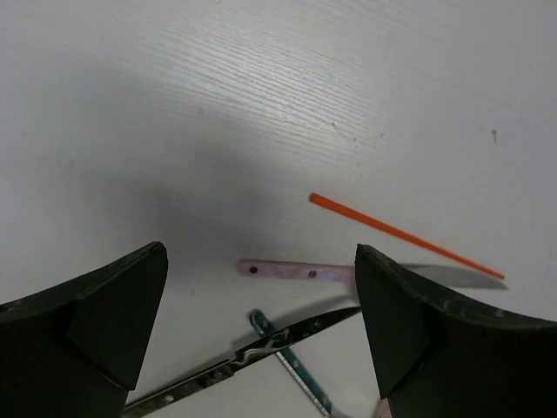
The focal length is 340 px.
<question>Depth of the point at 247,318 from the viewer (inches)?</question>
<answer>The point at 247,318 is at a depth of 10.9 inches.</answer>
<question>Determine the distance from the point at 247,318 to the point at 188,185. In inches, please.</question>
<answer>The direct distance between the point at 247,318 and the point at 188,185 works out to 4.6 inches.</answer>
<question>Less than 4.1 inches from the camera: is that where the point at 127,252 is?</question>
<answer>no</answer>
<question>Which of these is closer to the viewer: the point at 67,57 or the pink-handled knife at pixel 296,273?</question>
<answer>Depth-wise, of the point at 67,57 and the pink-handled knife at pixel 296,273, the nearer is the point at 67,57.</answer>
<question>Which has the lower depth value, the point at 188,185 or the point at 101,289?</question>
<answer>Comparing the point at 188,185 with the point at 101,289, the nearer to the camera is the point at 101,289.</answer>
<question>How much distance lies between the orange stick at pixel 405,236 and the pink-handled knife at pixel 296,273, point to point (inches)?</question>
<answer>The distance of the orange stick at pixel 405,236 from the pink-handled knife at pixel 296,273 is about 3.6 inches.</answer>
<question>what is distance between the point at 67,57 and the point at 127,252
In inches, please.</question>
<answer>The direct distance between the point at 67,57 and the point at 127,252 works out to 5.3 inches.</answer>
<question>What depth would a depth sensor at the camera report for the orange stick at pixel 405,236 (inches)?</question>
<answer>By my estimate, the orange stick at pixel 405,236 is 10.7 inches from the camera.</answer>
